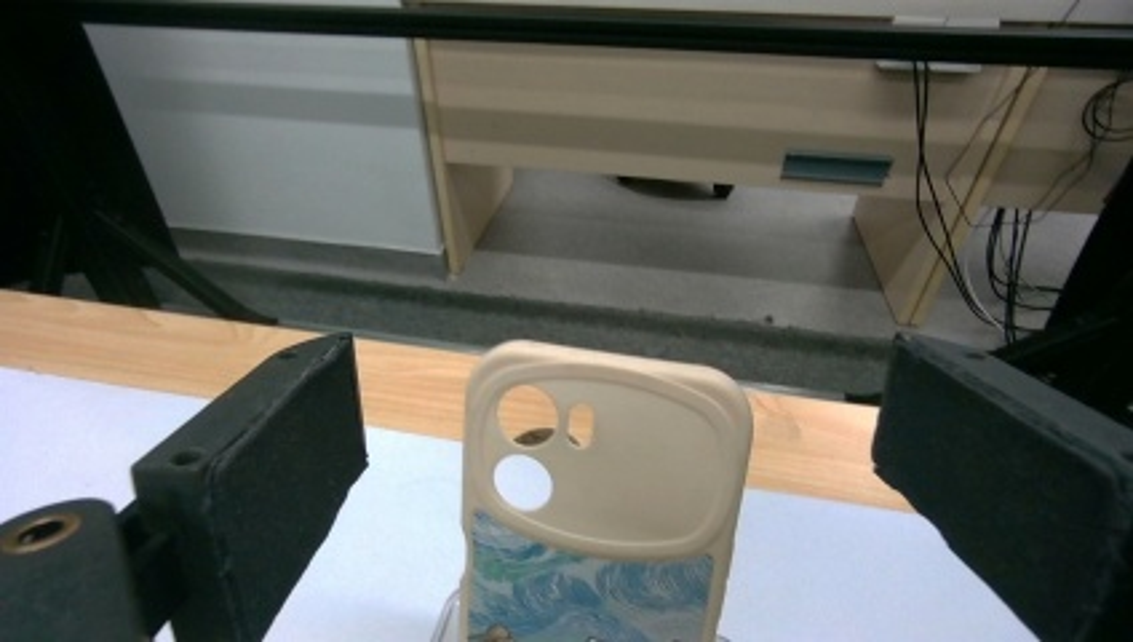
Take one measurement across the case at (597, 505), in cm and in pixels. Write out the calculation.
True size ≈ 7.9 cm
Edges: (464, 488), (735, 524)
Apparent size = √((735 − 464)² + (524 − 488)²) = 273 px
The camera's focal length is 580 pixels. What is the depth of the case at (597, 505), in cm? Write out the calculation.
Depth = focal length × true size ÷ apparent size = 580 × 7.9 ÷ 273 = 16.8 cm
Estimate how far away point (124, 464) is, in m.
0.33
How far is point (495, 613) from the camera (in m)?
0.18
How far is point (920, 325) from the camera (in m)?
1.43
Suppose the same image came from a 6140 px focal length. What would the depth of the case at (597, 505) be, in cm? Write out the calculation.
Depth = focal length × true size ÷ apparent size = 6140 × 7.9 ÷ 273 = 177.7 cm
